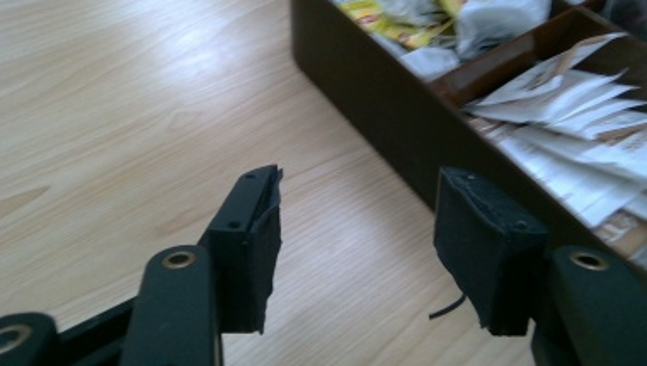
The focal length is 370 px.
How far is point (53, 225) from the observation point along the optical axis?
0.573ft

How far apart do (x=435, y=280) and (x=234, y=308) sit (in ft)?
0.388

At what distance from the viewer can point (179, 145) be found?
0.202 m

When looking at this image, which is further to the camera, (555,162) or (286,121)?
(286,121)

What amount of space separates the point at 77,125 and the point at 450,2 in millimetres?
217

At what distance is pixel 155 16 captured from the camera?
259mm

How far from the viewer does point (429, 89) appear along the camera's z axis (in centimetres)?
14.4

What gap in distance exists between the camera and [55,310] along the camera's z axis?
0.509ft

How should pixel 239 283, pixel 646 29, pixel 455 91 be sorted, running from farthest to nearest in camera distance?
pixel 646 29 > pixel 455 91 > pixel 239 283

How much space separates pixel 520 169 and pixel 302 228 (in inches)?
3.86

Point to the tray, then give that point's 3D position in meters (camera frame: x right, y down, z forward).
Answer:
(366, 99), at (0.022, -0.042, 0.187)

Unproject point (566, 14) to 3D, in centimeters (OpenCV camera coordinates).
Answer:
(13.1, -9.1, 19.5)

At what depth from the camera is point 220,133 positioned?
20.7 centimetres

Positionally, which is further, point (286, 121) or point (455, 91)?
point (286, 121)

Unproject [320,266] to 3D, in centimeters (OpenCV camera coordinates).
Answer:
(-0.1, 3.8, 17.0)

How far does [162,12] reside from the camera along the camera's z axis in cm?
26.1

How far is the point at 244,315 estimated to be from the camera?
76 millimetres

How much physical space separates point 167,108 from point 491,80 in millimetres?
182
